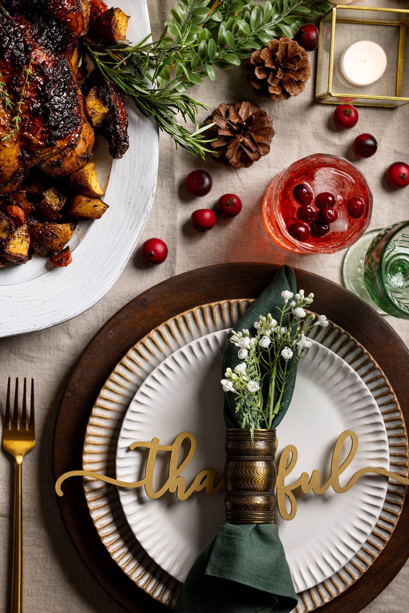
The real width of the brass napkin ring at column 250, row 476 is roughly 41mm.
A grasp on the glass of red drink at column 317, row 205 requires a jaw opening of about 83mm.
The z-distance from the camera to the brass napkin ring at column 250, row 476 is 561mm.
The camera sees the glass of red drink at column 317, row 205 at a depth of 598mm.
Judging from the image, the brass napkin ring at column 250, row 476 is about 73mm long.
